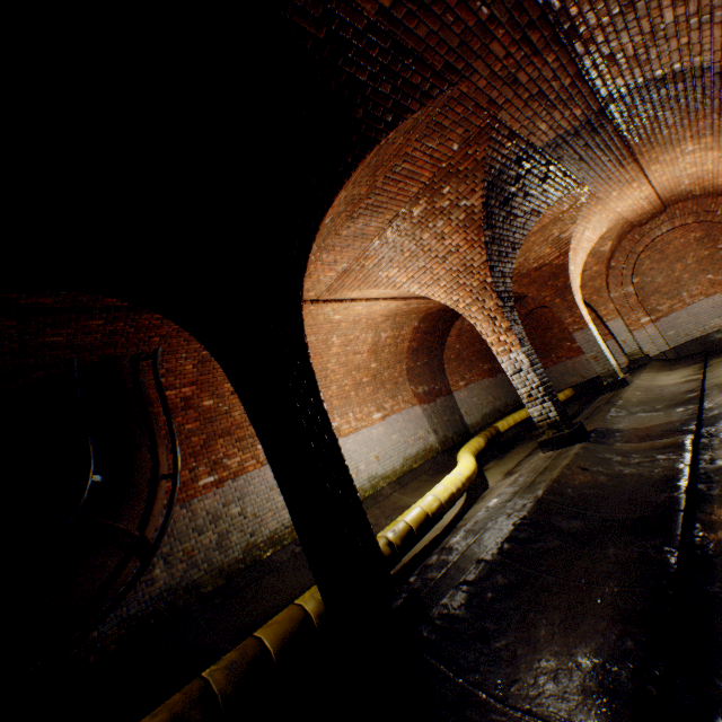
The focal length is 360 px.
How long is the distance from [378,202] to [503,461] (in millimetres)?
7521

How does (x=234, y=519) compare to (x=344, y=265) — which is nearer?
(x=344, y=265)

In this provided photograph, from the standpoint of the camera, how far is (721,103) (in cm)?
546

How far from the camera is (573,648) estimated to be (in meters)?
2.32

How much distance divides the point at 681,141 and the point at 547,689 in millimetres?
9328

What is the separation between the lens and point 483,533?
3984 millimetres

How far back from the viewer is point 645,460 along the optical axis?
15.9 ft

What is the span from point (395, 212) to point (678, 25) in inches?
141

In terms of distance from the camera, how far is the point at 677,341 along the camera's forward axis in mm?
12648

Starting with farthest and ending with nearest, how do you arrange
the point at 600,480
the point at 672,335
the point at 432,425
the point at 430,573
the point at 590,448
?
the point at 672,335, the point at 432,425, the point at 590,448, the point at 600,480, the point at 430,573

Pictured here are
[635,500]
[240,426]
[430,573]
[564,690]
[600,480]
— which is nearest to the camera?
[564,690]

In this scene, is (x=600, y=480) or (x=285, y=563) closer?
(x=600, y=480)

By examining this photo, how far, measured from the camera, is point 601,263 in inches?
501

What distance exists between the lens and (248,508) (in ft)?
23.9

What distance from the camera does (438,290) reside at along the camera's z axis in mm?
6891

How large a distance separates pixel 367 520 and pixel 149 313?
4.17 meters

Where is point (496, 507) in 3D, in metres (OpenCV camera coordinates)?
(1.75, 1.88, 4.64)

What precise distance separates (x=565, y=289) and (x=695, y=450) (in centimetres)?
632

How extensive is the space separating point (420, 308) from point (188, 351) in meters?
6.31

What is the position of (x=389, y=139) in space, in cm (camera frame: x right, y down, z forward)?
(31, -237, 386)

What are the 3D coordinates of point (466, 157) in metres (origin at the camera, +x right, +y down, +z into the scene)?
(1.44, -2.78, 4.92)

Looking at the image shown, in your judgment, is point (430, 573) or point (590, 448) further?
point (590, 448)

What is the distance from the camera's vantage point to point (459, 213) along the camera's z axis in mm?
5730
